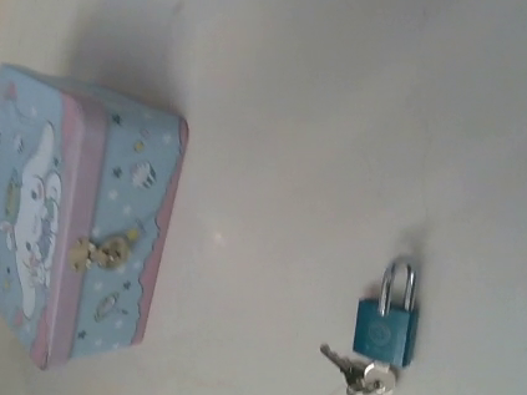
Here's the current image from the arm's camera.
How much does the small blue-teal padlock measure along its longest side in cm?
4.4 centimeters
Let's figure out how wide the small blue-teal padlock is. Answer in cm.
2.4 centimeters
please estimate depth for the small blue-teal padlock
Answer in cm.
20.6 centimeters
